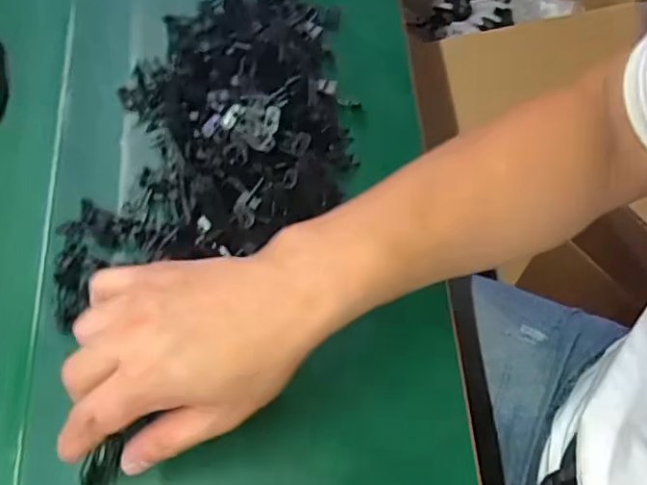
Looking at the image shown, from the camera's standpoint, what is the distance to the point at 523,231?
37.6 centimetres

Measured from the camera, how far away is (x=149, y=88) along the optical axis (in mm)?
523

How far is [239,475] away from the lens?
37.8cm

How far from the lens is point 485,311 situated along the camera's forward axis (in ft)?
1.87

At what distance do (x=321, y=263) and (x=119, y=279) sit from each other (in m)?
0.12

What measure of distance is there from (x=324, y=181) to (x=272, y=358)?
20.9cm

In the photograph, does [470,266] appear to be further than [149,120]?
No

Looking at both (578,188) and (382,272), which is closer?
(382,272)

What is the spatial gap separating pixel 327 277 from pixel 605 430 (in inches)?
8.14

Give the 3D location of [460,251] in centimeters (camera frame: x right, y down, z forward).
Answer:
(8.6, 0.7, 36.6)

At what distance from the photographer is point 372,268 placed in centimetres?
32.9

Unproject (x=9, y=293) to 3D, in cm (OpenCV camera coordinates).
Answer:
(-66.5, 11.6, 130.0)

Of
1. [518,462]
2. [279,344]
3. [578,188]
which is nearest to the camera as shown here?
[279,344]

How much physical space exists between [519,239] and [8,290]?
4.002ft

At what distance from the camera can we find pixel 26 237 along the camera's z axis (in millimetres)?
1299

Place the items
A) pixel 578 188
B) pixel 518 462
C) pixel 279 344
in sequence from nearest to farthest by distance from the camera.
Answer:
pixel 279 344, pixel 578 188, pixel 518 462

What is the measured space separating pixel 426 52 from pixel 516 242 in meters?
0.68

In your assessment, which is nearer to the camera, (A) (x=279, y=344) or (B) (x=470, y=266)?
(A) (x=279, y=344)

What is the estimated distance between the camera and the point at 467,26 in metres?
1.24

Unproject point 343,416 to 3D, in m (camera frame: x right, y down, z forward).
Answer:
(0.015, 0.120, 0.394)

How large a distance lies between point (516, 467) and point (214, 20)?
18.44 inches

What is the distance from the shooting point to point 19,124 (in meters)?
1.21

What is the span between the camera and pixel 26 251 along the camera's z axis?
1304 millimetres
